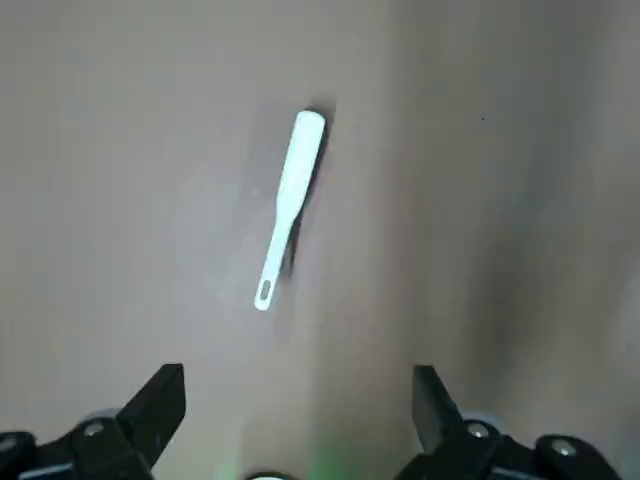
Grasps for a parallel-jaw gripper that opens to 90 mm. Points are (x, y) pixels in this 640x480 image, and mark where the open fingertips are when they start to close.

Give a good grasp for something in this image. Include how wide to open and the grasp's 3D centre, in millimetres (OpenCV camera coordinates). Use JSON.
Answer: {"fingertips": [[270, 204], [305, 213]], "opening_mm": 53, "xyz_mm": [-49, -53, 568]}

